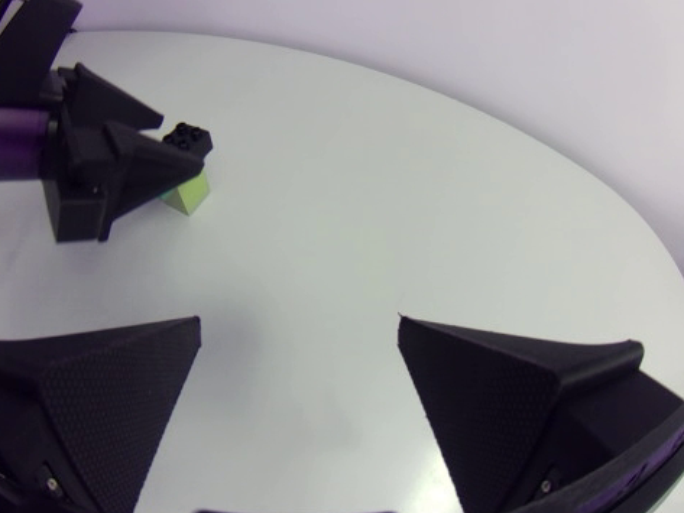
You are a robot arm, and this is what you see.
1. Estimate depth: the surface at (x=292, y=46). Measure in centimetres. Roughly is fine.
43 centimetres
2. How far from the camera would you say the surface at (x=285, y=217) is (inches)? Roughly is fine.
10 inches
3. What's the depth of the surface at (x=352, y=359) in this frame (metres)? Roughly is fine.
0.22 metres
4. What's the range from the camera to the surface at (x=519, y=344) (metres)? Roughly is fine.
0.07 metres
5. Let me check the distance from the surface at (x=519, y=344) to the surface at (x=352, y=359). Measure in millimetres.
163 millimetres
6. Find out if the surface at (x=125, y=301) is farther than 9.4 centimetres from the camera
Yep
